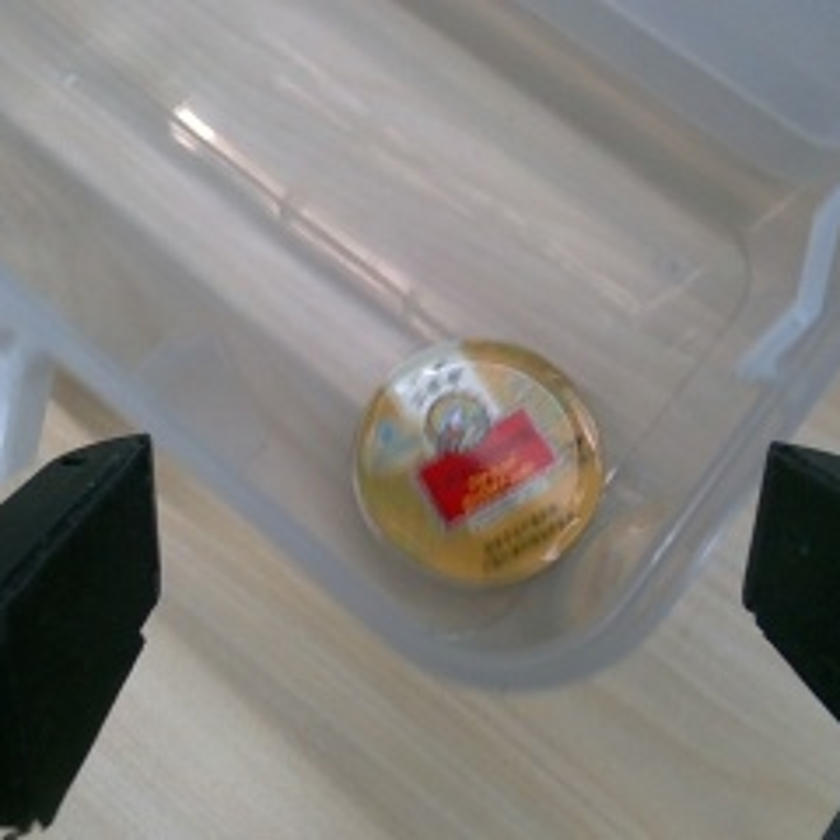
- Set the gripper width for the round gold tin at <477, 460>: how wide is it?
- 6.6 cm
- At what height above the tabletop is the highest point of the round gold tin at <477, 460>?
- 3.9 cm
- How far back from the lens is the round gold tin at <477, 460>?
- 20.4 cm
